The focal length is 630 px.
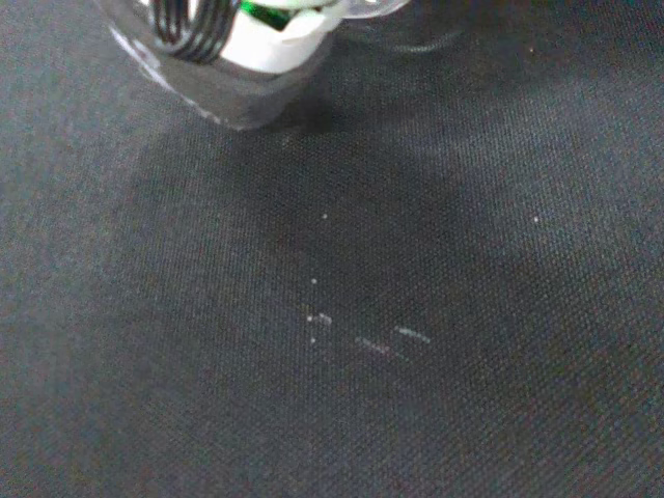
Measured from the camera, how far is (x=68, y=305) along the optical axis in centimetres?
11.8

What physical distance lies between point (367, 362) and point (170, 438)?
33mm

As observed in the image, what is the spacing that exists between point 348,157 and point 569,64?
4.6cm

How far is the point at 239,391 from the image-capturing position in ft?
0.33

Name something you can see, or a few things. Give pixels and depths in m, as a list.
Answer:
- weighing funnel [415, 35]: 0.135 m

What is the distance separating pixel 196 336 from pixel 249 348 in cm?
1.0

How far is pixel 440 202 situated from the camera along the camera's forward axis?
112 millimetres

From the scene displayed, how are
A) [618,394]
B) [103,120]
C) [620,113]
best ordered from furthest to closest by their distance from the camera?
[103,120]
[620,113]
[618,394]

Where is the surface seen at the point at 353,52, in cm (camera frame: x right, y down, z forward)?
(0.4, -4.2, 13.6)

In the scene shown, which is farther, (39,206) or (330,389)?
(39,206)

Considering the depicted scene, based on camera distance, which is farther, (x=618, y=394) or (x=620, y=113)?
(x=620, y=113)

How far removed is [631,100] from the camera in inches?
4.53

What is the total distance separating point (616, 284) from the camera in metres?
0.10

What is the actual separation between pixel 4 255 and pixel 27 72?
54mm

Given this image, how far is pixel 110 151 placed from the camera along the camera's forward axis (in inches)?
5.34

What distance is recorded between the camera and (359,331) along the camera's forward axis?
4.05 inches

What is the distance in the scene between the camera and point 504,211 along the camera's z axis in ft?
0.36

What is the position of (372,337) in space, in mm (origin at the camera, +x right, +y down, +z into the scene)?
(6, 14, 102)
